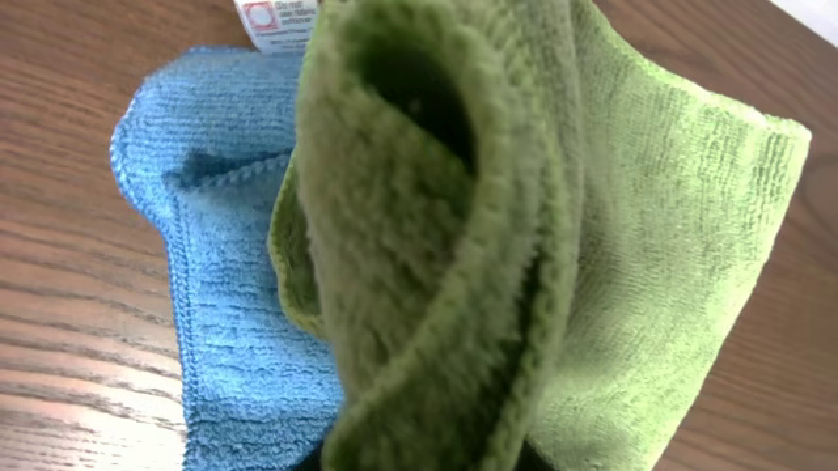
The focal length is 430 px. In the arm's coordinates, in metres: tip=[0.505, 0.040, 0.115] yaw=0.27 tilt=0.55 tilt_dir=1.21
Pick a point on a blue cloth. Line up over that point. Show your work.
Blue cloth: pixel (202, 144)
Going straight down, the gripper lands at: (336, 298)
Gap right in the picture ≈ -0.049 m
Gap up in the picture ≈ 0.058 m
Picture right, in the arm's axes = (cos(yaw), sin(yaw)) = (cos(0.27), sin(0.27)) = (0.964, 0.267)
Picture up, in the arm's axes = (-sin(yaw), cos(yaw)) = (-0.267, 0.964)
Move = gap right × picture right + gap up × picture up = -0.049 × (0.964, 0.267) + 0.058 × (-0.267, 0.964) = (-0.063, 0.043) m
New position = tip + move = (0.505, 0.040) + (-0.063, 0.043) = (0.442, 0.083) m
Distance to move = √((-0.063)² + 0.043²) = 0.076 m
Lined up before the move (within 0.02 m)? 0.076 ≥ 0.02, so no
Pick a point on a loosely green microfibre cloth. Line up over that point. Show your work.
Loosely green microfibre cloth: pixel (519, 308)
Going straight down, the gripper lands at: (336, 298)
Gap right in the picture ≈ 0.005 m
Gap up in the picture ≈ 0.023 m, after correcting for the viewing angle (in raw pixels, the point is below the landing spot)
Picture right, in the arm's axes = (cos(yaw), sin(yaw)) = (cos(0.27), sin(0.27)) = (0.964, 0.267)
Picture up, in the arm's axes = (-sin(yaw), cos(yaw)) = (-0.267, 0.964)
Move = gap right × picture right + gap up × picture up = 0.005 × (0.964, 0.267) + 0.023 × (-0.267, 0.964) = (-0.001, 0.024) m
New position = tip + move = (0.505, 0.040) + (-0.001, 0.024) = (0.504, 0.064) m
Distance to move = √((-0.001)² + 0.024²) = 0.024 m
Lined up before the move (within 0.02 m)? 0.024 ≥ 0.02, so no
